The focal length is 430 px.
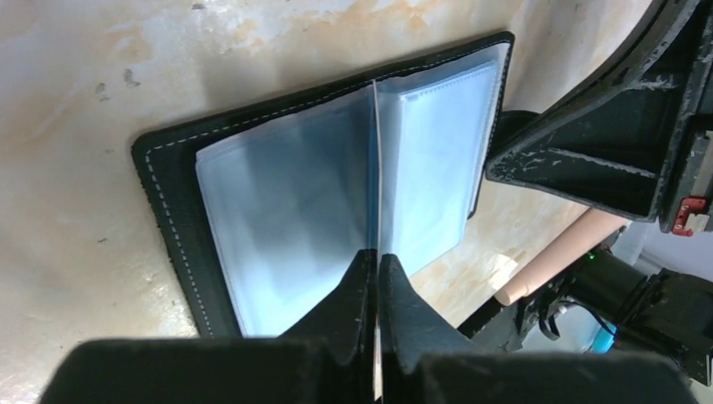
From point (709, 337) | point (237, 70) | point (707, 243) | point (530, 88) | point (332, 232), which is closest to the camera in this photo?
point (237, 70)

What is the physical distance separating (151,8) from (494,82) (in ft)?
0.427

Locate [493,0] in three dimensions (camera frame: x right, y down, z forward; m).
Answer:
(0.055, -0.081, 0.172)

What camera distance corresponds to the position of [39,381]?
12.8 centimetres

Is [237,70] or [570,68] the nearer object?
[237,70]

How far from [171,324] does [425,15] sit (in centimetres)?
13.9

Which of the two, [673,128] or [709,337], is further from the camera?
[709,337]

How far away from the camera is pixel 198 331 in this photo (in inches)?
6.19

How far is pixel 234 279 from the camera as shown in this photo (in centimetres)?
14.9

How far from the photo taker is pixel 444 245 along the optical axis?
21.6cm

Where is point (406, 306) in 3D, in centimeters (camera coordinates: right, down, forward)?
(1.1, 2.3, 9.4)

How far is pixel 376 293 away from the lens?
106 millimetres

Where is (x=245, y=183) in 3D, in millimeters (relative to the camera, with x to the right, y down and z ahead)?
(-34, -5, 134)

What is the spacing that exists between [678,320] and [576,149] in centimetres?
26.8

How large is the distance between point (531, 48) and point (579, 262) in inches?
11.88

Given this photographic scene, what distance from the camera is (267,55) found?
0.123 metres

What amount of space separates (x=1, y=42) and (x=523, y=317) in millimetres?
426

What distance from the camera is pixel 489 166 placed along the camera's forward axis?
0.221 meters

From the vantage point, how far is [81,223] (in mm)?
114

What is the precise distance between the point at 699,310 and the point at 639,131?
0.274 metres

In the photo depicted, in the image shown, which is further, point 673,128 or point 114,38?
point 673,128

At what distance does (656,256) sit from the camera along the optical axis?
70.7cm

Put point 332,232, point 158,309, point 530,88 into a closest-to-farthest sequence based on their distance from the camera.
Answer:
point 158,309, point 332,232, point 530,88
